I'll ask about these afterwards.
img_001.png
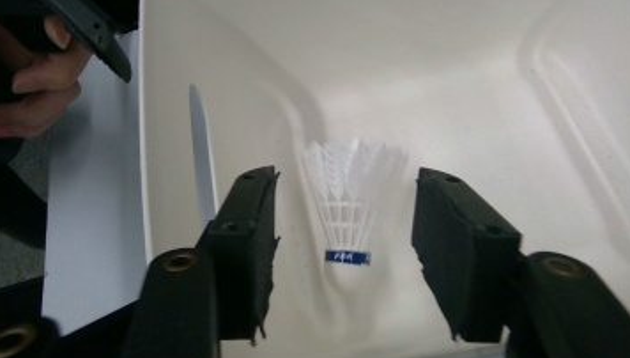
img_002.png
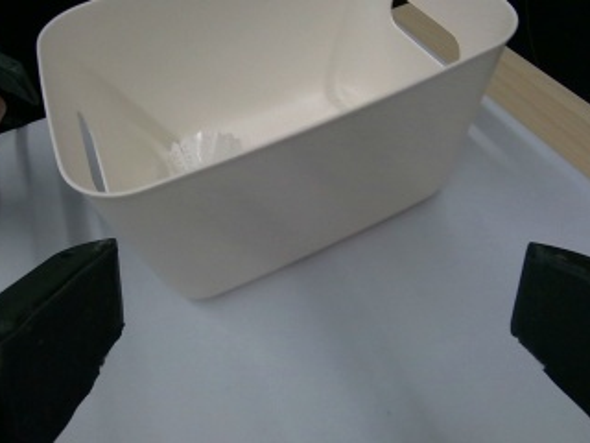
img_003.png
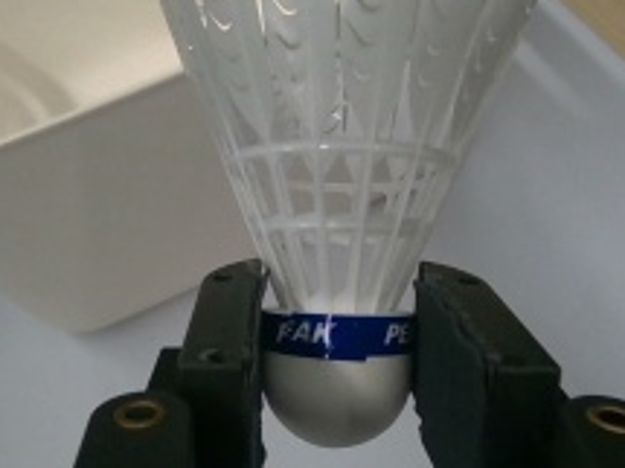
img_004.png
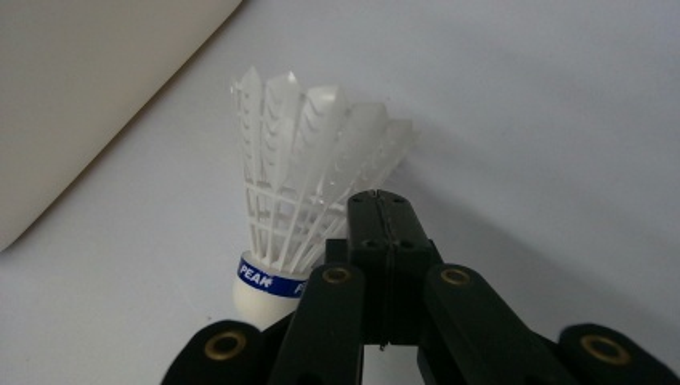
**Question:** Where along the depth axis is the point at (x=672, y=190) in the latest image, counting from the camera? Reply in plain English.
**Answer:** Roughly 10.0cm from the viewpoint.

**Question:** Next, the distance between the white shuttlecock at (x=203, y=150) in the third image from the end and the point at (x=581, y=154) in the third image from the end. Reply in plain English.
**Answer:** I'd say 35.2cm.

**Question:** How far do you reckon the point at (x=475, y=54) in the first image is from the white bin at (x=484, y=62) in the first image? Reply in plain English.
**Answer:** My estimate is 1.0cm.

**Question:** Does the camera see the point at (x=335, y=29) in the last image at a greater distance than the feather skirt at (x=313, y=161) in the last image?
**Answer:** Yes.

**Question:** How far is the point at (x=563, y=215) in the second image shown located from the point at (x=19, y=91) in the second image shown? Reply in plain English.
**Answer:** Straight line: 39.5cm.

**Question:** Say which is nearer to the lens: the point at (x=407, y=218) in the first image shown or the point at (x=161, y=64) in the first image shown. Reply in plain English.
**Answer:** The point at (x=161, y=64) in the first image shown sits closer.

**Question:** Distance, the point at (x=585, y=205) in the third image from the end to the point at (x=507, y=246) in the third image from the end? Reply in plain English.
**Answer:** Roughly 7.7cm.

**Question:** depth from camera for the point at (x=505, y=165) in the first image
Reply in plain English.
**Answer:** Depth: 25.3cm.

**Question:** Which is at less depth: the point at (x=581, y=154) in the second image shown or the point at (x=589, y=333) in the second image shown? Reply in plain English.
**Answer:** The point at (x=589, y=333) in the second image shown.

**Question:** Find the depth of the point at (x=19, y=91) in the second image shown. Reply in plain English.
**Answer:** I'd say 23.3cm.

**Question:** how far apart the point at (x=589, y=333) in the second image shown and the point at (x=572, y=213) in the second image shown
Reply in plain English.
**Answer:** 31.0cm or so.

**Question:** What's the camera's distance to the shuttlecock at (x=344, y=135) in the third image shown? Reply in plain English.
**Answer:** Roughly 8.5cm from the viewpoint.

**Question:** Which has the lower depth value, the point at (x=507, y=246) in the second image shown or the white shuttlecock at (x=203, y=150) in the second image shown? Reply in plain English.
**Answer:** The point at (x=507, y=246) in the second image shown, by the look of it.

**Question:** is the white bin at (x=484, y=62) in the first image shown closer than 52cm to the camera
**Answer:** Yes.

